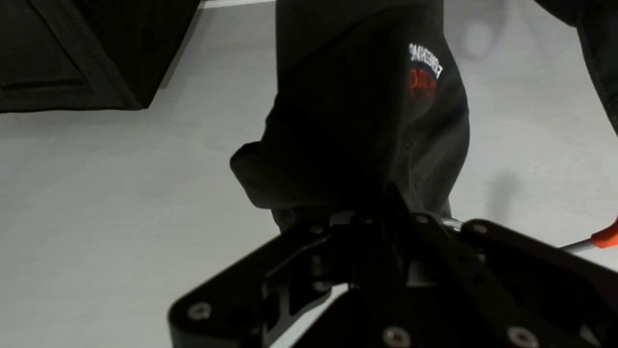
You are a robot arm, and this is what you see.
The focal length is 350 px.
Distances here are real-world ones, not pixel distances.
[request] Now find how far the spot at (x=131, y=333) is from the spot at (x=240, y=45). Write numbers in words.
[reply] thirty-four inches
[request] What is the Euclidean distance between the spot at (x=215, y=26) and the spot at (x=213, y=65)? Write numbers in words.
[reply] nine inches
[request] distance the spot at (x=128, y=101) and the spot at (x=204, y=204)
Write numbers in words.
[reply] twelve inches
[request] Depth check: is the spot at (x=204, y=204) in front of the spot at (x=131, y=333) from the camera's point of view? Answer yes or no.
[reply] no
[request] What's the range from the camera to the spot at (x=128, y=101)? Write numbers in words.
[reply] thirty-two inches
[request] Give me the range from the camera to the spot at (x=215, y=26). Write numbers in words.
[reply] forty-eight inches
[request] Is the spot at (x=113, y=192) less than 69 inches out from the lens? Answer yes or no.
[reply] yes
